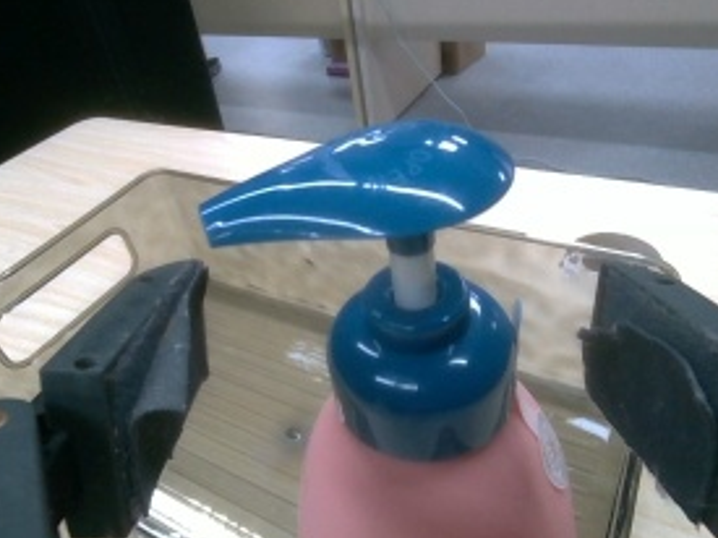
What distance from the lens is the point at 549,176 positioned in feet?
1.28

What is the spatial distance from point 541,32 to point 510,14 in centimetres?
8.8

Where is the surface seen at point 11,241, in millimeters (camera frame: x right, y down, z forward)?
(-262, -21, 418)

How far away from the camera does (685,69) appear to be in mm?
1841

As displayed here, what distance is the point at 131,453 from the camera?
6.9 cm

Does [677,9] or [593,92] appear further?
[593,92]

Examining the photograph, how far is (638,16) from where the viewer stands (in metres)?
1.26

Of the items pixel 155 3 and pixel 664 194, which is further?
pixel 155 3

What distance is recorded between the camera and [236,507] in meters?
0.23

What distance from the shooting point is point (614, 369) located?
94mm

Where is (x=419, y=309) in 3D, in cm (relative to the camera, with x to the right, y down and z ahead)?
(1.1, 0.7, 10.3)

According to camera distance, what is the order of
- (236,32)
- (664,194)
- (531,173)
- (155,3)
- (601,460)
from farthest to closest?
(236,32), (155,3), (531,173), (664,194), (601,460)

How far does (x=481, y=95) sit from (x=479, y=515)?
1.90m

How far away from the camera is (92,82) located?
3.960ft

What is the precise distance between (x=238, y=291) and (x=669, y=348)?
0.28m

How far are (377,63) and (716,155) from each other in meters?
0.92

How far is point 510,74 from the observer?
1972 millimetres

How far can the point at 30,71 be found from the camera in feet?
3.52

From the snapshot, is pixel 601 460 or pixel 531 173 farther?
pixel 531 173

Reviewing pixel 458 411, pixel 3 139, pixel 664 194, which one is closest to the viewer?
pixel 458 411

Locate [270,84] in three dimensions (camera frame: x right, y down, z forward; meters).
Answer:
(-0.356, -0.735, 2.236)

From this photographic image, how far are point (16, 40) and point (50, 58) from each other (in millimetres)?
77

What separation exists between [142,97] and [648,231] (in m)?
1.28
